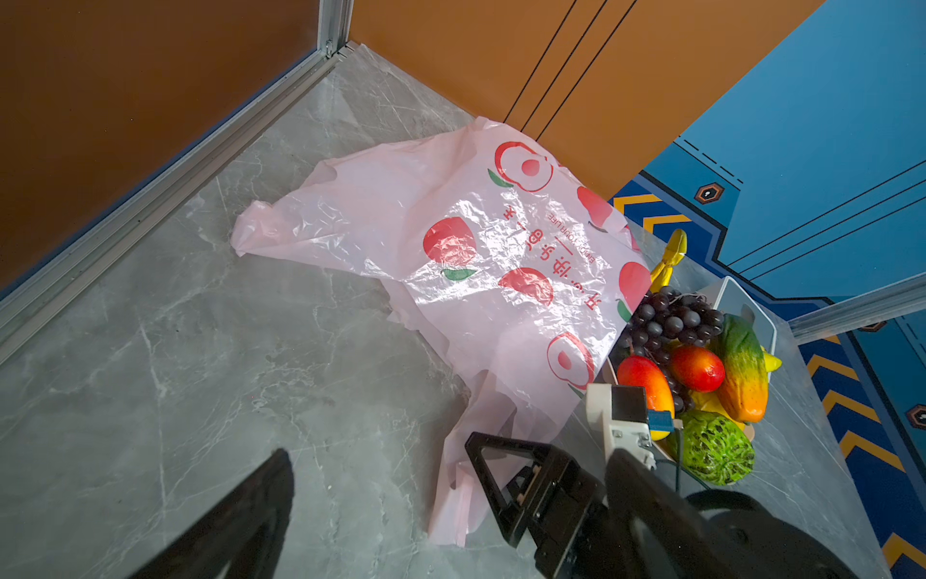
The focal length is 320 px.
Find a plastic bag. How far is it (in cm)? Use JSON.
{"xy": [503, 256], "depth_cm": 33.9}
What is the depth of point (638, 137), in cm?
59.7
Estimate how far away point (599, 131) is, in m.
0.606
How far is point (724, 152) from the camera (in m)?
0.580
